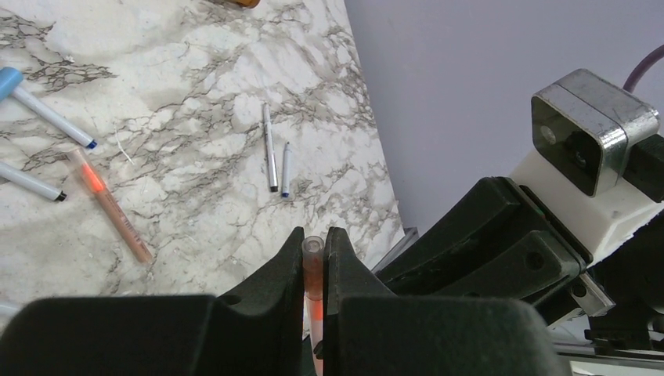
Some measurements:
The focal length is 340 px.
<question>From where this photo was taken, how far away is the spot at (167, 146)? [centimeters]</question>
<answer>36.2 cm</answer>
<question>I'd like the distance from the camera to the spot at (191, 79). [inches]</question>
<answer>15.7 in</answer>
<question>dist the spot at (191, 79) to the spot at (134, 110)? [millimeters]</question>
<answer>86 mm</answer>
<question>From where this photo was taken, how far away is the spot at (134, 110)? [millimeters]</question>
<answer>337 mm</answer>
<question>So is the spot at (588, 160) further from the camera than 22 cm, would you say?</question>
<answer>No</answer>
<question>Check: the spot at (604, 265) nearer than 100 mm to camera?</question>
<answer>No</answer>
